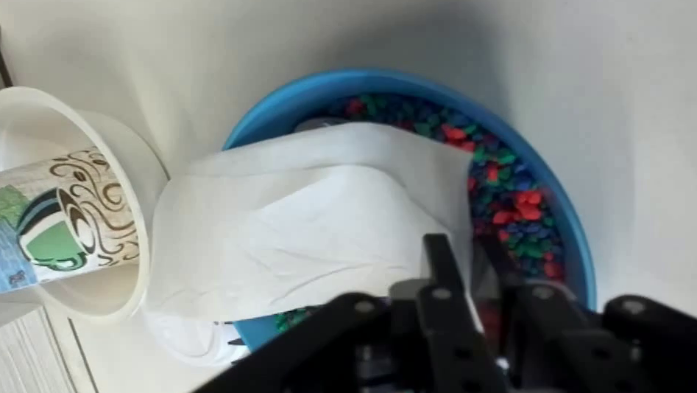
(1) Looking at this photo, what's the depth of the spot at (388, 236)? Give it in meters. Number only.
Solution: 0.194
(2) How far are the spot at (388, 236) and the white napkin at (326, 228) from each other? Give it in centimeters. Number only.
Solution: 2.4
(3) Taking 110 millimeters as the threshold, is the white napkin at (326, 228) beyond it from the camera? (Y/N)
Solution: Y
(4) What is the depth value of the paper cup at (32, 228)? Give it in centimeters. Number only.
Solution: 29.2
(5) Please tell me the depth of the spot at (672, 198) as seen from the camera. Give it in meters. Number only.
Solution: 0.215
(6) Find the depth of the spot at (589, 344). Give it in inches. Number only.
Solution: 3.9
